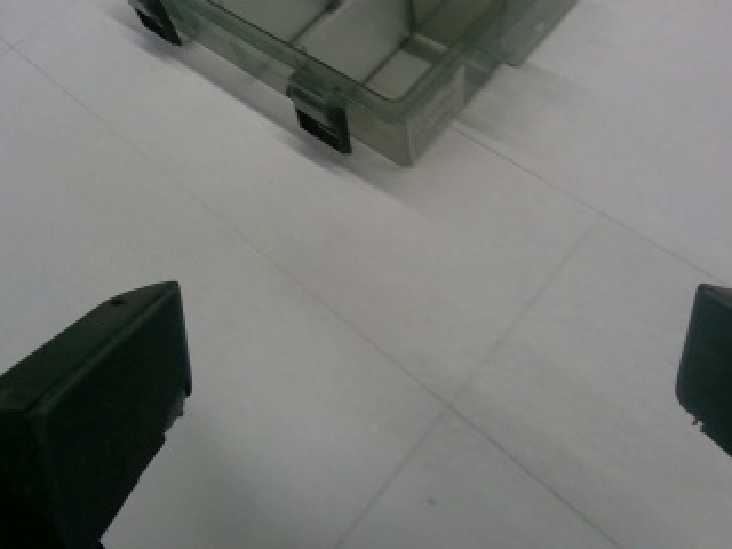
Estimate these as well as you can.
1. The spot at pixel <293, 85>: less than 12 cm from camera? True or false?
false
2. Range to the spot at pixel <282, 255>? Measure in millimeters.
201 mm
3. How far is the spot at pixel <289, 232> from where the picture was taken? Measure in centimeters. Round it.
20 cm
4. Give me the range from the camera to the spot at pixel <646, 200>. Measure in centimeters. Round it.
18 cm
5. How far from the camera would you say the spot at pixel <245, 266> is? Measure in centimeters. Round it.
20 cm
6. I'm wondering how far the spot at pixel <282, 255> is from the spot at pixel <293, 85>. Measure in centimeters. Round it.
7 cm
